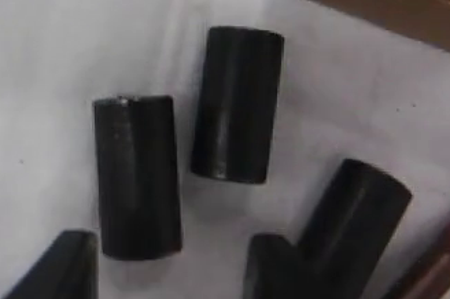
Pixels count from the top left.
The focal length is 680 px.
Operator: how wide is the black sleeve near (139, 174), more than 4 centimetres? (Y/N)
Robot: N
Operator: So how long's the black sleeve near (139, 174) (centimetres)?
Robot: approximately 3.4 centimetres
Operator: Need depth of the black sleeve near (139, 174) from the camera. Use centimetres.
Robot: approximately 14.1 centimetres
